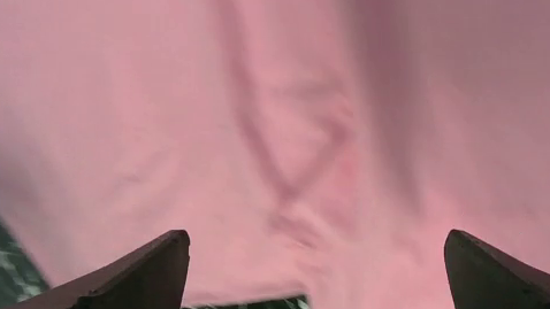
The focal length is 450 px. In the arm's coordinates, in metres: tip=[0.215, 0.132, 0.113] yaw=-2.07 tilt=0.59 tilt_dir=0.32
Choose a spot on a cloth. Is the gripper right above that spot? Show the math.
Cloth: pixel (314, 87)
Going straight down, the gripper lands at: (403, 139)
Gap right in the image ≈ -0.051 m
Gap up in the image ≈ 0.020 m
Image right, in the arm's axes = (cos(yaw), sin(yaw)) = (cos(-2.07), sin(-2.07)) = (-0.479, -0.878)
Image up, in the arm's axes = (-sin(yaw), cos(yaw)) = (0.878, -0.479)
Move = gap right * image right + gap up * image up = -0.051 * (-0.479, -0.878) + 0.020 * (0.878, -0.479) = (0.042, 0.035) m
New position = tip + move = (0.215, 0.132) + (0.042, 0.035) = (0.257, 0.167) m
Distance to move = sqrt(0.042^2 + 0.035^2) = 0.055 m
Lined up (within 0.02 m)? 0.055 >= 0.02, so no
